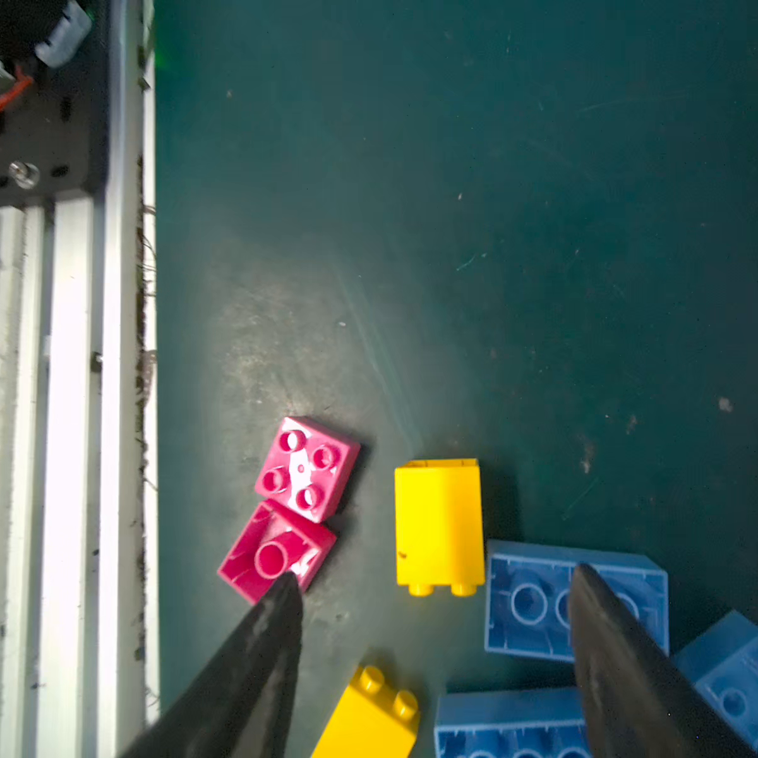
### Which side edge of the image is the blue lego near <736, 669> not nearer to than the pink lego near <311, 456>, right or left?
Left.

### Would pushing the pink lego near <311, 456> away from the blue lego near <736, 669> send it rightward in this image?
No.

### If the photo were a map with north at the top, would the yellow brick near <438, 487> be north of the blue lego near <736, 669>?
Yes.

